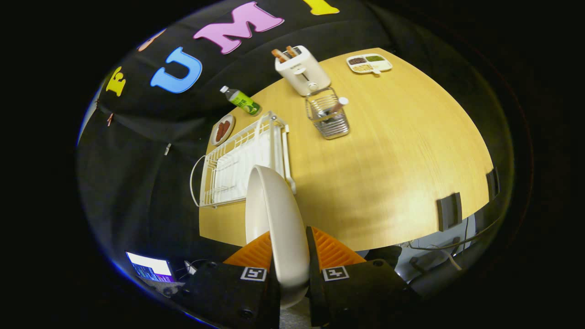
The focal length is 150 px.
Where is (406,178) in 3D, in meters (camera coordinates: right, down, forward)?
(0.217, 0.018, 0.239)

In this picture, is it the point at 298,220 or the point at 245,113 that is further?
the point at 245,113

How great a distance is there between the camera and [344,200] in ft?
0.987

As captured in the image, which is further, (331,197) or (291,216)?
(331,197)

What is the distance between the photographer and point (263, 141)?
1.616 ft

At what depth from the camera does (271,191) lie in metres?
0.116

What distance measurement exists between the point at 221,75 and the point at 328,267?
90.0 centimetres

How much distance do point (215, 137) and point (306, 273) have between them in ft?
2.859

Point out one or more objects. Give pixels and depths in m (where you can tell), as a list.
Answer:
- white wire dish rack (242, 164)
- metal wire basket (328, 119)
- off-white round plate (279, 224): 0.094 m

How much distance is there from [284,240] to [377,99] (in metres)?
0.419

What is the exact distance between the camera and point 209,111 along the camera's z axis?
785 mm

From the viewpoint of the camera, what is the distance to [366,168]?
0.293 m

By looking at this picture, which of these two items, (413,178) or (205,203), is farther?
(205,203)

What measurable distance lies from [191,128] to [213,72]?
564 millimetres

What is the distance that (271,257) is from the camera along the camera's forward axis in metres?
0.084

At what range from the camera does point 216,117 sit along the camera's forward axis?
2.833 feet

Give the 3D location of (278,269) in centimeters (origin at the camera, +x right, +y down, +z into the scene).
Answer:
(-1.1, 6.7, 6.9)

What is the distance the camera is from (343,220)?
0.288m
